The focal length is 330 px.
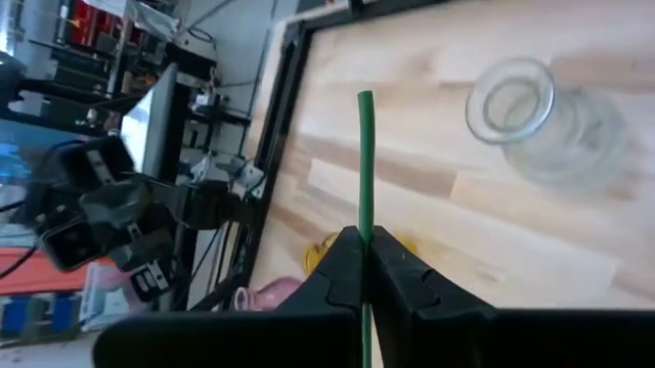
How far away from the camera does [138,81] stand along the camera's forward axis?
370.9cm

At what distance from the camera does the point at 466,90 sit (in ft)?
1.172

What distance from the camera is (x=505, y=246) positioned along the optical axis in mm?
302

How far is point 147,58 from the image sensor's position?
12.265ft

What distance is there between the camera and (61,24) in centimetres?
394.2

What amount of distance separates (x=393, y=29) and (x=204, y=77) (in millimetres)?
3751

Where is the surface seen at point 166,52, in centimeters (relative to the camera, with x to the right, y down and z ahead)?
(-177.8, -144.0, 352.0)

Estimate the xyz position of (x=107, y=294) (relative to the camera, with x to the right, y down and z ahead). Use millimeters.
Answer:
(-652, 318, 950)

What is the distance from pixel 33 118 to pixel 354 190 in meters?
0.742

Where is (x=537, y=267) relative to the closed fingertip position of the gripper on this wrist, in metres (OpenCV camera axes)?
(0.166, 0.051, 0.170)

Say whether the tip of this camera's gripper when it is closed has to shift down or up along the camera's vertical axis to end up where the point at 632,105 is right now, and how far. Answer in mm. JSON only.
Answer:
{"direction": "up", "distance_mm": 79}

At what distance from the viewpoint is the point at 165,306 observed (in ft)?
2.836

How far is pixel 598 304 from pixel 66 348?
5104 mm

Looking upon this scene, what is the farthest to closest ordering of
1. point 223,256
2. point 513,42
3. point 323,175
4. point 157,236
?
point 223,256, point 323,175, point 157,236, point 513,42

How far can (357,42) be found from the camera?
0.515 m

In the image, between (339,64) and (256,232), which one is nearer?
(339,64)

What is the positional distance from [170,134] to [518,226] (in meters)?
0.892

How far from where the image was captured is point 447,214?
35.2 cm

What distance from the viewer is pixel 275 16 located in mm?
2873

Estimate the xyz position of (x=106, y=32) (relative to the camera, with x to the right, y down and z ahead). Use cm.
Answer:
(-283.6, -194.7, 411.2)

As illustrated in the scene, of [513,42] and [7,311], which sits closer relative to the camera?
[513,42]

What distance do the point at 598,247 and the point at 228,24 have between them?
14.377 ft

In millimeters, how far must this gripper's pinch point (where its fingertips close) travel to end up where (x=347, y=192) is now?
374

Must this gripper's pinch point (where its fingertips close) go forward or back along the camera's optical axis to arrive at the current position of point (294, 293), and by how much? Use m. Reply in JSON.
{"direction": "back", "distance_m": 0.046}

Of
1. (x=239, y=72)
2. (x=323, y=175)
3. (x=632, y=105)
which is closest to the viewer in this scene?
(x=632, y=105)

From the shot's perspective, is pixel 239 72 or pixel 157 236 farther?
pixel 239 72

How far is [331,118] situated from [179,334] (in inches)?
20.59
